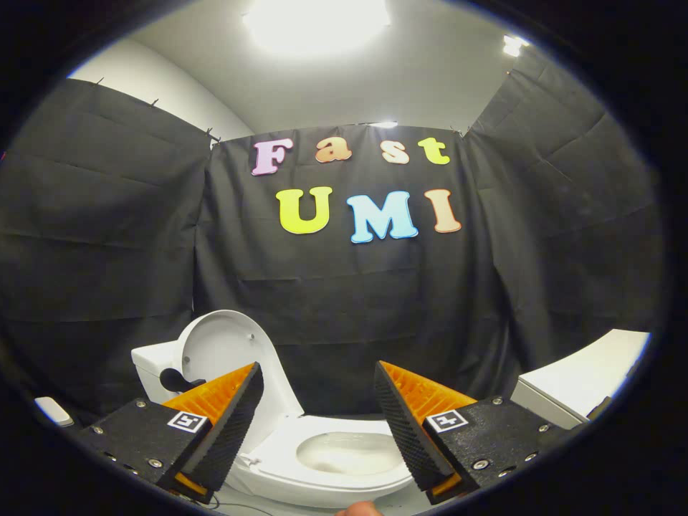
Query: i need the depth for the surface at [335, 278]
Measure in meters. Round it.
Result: 1.2
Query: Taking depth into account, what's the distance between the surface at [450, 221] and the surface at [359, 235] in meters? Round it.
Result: 0.6
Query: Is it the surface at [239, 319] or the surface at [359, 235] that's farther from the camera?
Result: surface at [359, 235]
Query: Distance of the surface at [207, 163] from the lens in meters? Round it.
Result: 1.4
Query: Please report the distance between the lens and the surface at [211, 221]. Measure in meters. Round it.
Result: 1.2
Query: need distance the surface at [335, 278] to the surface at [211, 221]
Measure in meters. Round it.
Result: 0.8
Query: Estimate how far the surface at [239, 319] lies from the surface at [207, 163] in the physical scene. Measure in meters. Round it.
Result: 1.5
